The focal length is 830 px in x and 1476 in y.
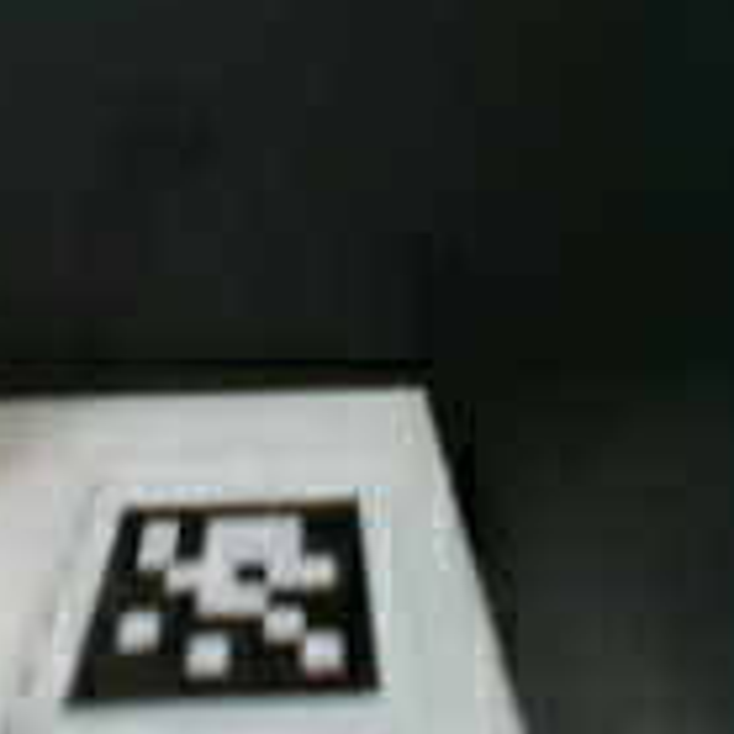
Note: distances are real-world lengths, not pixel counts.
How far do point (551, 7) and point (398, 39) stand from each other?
0.015 meters

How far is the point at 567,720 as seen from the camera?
0.098 m

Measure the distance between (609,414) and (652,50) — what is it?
0.022 metres

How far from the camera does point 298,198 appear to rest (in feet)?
0.285

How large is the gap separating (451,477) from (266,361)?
0.071 feet

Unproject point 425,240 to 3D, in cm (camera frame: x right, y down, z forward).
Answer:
(0.6, -0.8, 8.9)

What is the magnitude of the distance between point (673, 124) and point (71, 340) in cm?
6.4

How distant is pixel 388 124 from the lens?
0.087m

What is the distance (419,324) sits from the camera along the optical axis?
9.0 cm

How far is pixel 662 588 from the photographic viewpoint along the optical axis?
0.096 m

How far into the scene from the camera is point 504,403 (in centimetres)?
9.2

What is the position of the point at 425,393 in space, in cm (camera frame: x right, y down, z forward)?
(0.6, 0.2, 9.1)

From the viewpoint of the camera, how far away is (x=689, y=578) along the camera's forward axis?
9.6 cm

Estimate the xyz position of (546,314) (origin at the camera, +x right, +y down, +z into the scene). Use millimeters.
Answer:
(19, -3, 91)

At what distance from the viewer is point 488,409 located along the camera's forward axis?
0.092 meters

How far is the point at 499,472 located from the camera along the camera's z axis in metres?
0.093
